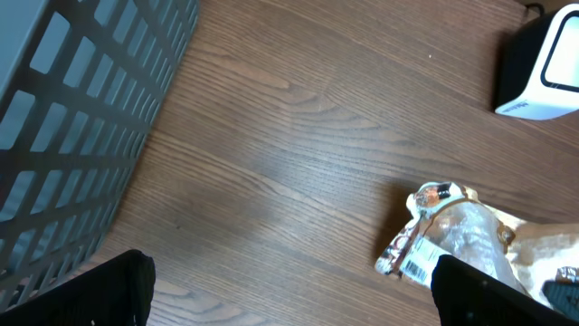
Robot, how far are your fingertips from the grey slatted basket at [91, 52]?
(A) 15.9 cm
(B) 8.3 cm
(A)
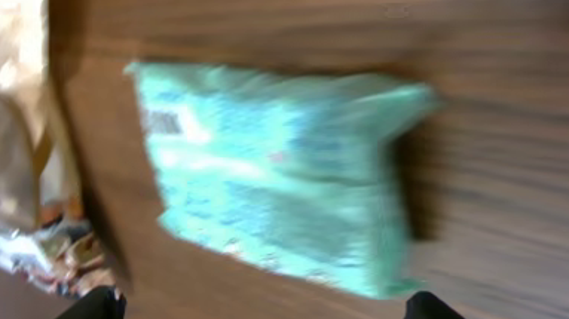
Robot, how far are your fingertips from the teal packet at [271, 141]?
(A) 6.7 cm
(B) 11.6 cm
(A)
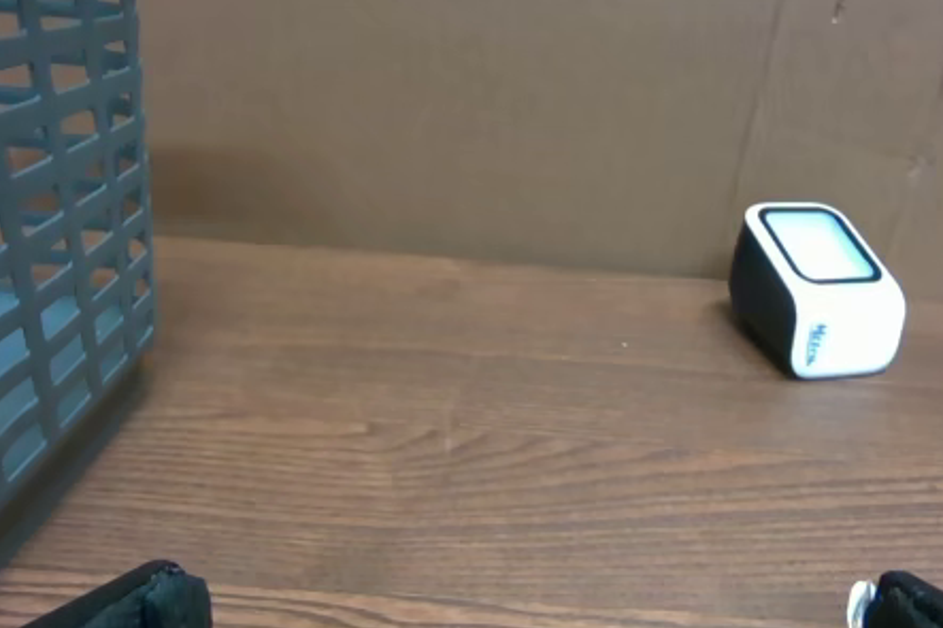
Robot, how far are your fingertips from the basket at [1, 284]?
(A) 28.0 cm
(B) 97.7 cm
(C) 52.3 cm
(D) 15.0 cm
(A)
